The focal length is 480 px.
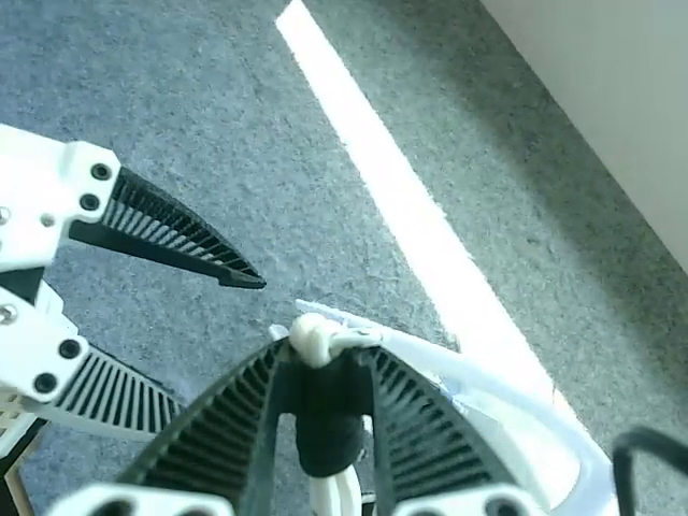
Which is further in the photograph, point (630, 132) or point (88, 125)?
point (630, 132)

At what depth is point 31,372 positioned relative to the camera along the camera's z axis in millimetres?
130

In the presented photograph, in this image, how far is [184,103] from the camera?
400 mm

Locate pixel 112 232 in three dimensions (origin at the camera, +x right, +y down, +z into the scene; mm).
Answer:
(-80, -8, 159)

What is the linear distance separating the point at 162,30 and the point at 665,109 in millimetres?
450

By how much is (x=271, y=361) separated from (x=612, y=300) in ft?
1.345

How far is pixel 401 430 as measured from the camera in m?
0.093

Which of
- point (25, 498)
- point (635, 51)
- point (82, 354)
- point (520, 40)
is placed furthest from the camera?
point (520, 40)

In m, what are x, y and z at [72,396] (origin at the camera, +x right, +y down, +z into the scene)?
(-0.083, 0.040, 0.142)

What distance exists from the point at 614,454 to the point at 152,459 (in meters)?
0.403

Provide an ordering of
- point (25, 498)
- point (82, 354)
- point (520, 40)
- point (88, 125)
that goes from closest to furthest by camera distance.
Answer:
point (82, 354), point (25, 498), point (88, 125), point (520, 40)

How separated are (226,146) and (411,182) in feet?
0.527

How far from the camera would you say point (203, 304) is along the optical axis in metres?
0.344

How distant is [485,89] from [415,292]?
24.3cm

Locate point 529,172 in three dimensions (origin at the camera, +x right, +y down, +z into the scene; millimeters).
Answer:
(168, -84, 473)

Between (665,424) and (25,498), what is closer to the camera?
(25,498)

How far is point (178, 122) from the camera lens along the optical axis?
393 mm

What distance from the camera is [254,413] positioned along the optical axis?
9.7 centimetres

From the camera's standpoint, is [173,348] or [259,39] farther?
[259,39]

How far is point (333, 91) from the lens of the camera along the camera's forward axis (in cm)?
44.6

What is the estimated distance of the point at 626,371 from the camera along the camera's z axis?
1.369 ft

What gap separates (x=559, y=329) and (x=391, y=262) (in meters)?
0.156

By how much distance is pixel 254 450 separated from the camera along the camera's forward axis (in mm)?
88
